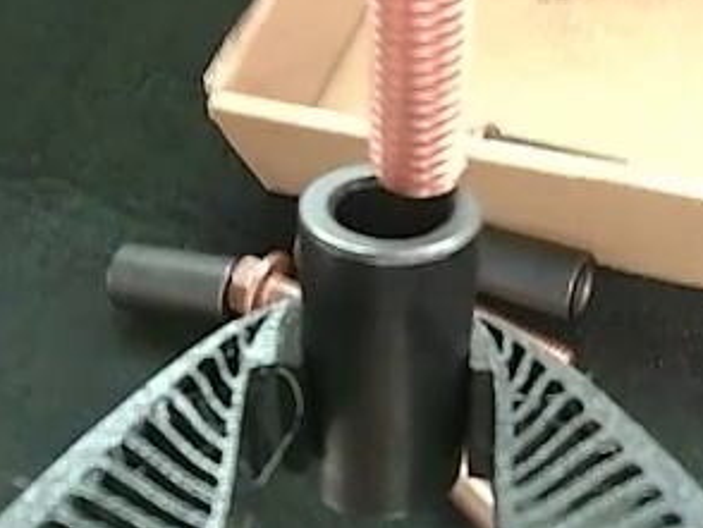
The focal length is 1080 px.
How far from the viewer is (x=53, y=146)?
340 millimetres

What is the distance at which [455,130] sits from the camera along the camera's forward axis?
104 mm

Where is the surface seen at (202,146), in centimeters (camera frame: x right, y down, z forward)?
(-4.4, -3.5, 32.3)

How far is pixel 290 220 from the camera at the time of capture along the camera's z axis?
30.0 cm

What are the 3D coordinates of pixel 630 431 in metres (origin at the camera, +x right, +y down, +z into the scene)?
(0.027, 0.016, 0.104)

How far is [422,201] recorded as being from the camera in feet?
0.366

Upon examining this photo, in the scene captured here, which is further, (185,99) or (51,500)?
(185,99)

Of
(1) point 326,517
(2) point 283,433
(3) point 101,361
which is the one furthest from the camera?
(3) point 101,361

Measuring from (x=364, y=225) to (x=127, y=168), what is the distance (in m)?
0.222

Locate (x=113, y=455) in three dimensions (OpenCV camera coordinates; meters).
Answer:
(-0.022, 0.018, 0.104)

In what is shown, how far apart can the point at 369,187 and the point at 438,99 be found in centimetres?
1.7

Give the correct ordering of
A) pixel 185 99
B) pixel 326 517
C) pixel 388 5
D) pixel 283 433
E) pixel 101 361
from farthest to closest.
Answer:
1. pixel 185 99
2. pixel 101 361
3. pixel 326 517
4. pixel 283 433
5. pixel 388 5

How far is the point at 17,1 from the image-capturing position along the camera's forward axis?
1.258 feet

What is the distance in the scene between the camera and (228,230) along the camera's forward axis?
30.4 cm

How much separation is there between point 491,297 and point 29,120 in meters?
0.171

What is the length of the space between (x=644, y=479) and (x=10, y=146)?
0.286 meters

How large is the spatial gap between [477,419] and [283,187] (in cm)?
18.2

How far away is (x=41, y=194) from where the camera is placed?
33.1 cm

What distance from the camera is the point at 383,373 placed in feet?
0.374

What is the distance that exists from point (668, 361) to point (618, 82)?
0.084 metres

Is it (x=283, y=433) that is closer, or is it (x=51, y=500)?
(x=51, y=500)

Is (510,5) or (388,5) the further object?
(510,5)

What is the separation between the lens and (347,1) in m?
0.319
